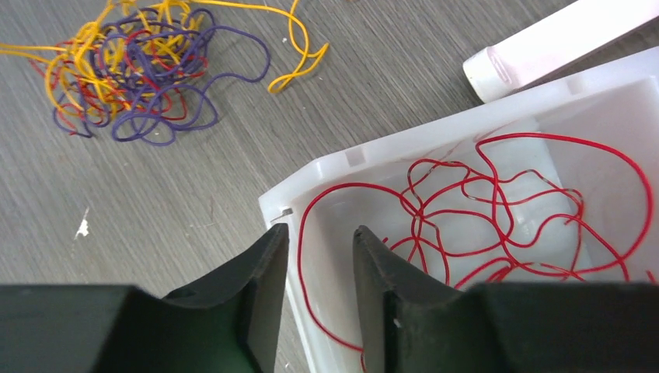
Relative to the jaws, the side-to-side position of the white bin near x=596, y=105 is 12 cm to the right.
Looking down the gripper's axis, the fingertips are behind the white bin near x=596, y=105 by 4 cm.
